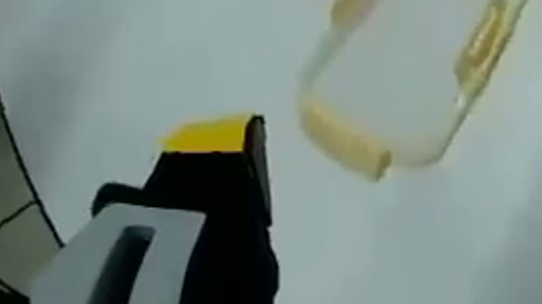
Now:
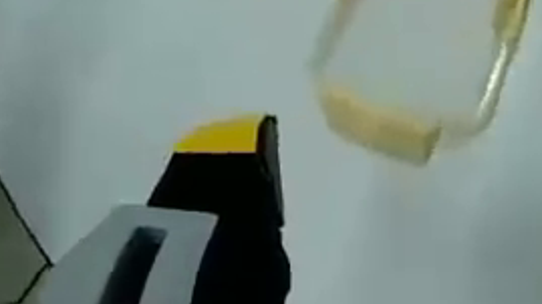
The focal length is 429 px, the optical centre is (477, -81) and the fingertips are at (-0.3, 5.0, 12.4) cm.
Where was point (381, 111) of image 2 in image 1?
[348, 131]
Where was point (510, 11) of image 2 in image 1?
[474, 67]
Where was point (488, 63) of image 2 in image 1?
[449, 107]
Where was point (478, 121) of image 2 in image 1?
[429, 155]
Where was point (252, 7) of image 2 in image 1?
[261, 18]
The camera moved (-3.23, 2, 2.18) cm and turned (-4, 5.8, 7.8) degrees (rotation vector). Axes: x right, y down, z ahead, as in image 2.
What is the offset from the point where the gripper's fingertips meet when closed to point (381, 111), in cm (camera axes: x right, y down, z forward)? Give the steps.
In image 1: (348, 131)
Lens distortion: too large to triangulate
Estimated depth ≈ 21.0 cm
Right of the camera ≈ -5.2 cm
Down from the camera ≈ 10.4 cm
From the fingertips = (right, down, depth) - fingertips = (-5.2, 10.4, 21.0) - (-0.3, 5.0, 12.4) = (-4.9, 5.4, 8.6) cm
Would closing now pinch that exact spot? no
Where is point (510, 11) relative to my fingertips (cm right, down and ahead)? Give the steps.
In image 1: (474, 67)
Lens distortion: small
Without the rotation = (474, 67) rotated by (4, -5.8, -7.8) degrees = (449, 37)
Disparity in x = 449 - 510 = -61 px
Pixels from centre = 449 - 477 = -28 px
Depth = (focal length * move right - pixels from centre * move ahead) / disparity = (429 * (-3.23) - (-28) * 2.18) / (-61) = (-1385.67 - (-61.04)) / (-61) = -1324.63 / (-61) = 21.7 cm
Right of the camera = (x - centre x) * depth / focal length = (510 - 477) * 21.7 / 429 = 1.7 cm
Down from the camera = (y - centre y) * depth / focal length = (11 - (-81)) * 21.7 / 429 = 4.7 cm
From the fingertips = (right, down, depth) - fingertips = (1.7, 4.7, 21.7) - (-0.3, 5.0, 12.4) = (2.0, -0.3, 9.3) cm
Would closing now pinch that exact spot? no
